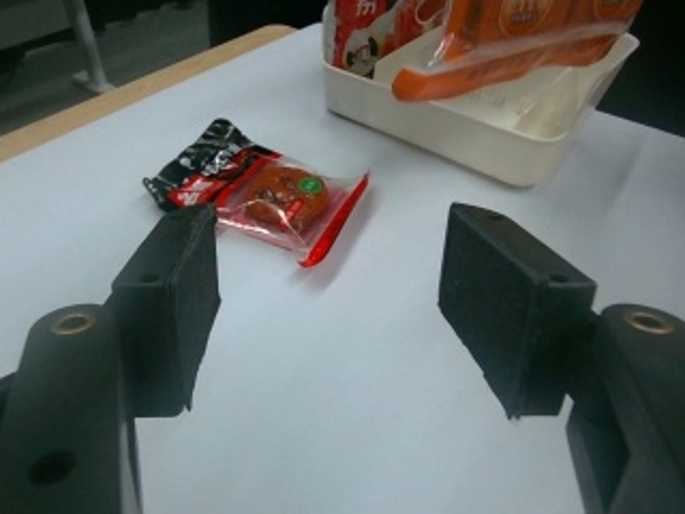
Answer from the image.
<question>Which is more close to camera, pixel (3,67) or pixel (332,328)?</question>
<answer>pixel (332,328)</answer>
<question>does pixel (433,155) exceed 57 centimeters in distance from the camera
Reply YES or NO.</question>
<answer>NO</answer>
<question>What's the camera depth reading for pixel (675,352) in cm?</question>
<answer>6.9 centimeters</answer>
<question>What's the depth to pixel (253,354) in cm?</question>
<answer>26.4 centimeters</answer>
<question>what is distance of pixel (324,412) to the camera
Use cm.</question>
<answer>24.5 centimeters</answer>
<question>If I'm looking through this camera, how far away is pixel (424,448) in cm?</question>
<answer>23.8 centimeters</answer>
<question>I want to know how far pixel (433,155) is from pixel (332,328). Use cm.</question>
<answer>21.1 centimeters</answer>
